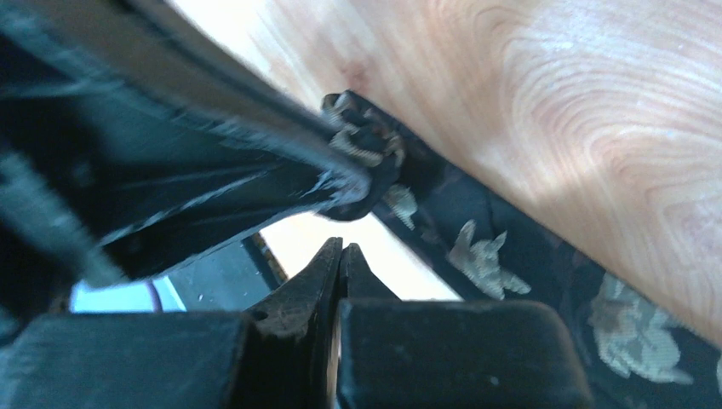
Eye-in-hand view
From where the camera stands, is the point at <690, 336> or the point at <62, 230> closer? point at <62, 230>
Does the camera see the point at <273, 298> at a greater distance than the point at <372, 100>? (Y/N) N
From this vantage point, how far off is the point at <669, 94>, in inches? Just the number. 3.9
